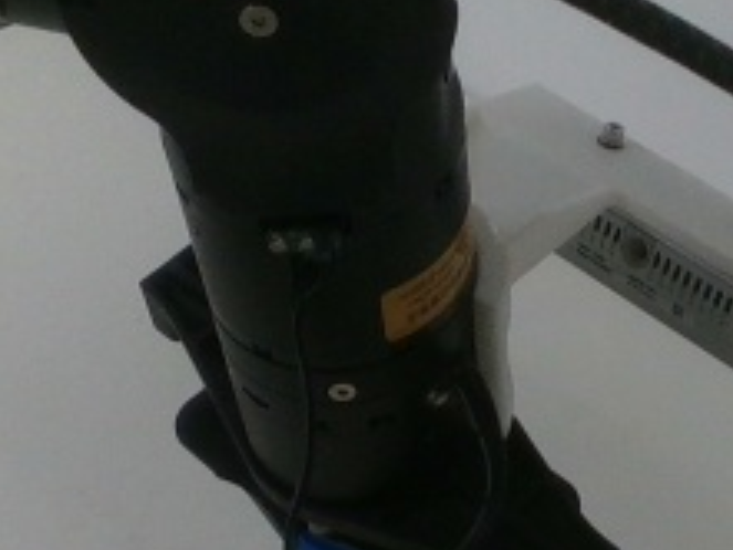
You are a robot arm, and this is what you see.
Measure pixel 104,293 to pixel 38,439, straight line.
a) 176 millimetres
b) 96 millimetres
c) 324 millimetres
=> b) 96 millimetres
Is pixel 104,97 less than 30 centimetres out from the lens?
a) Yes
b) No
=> b) No
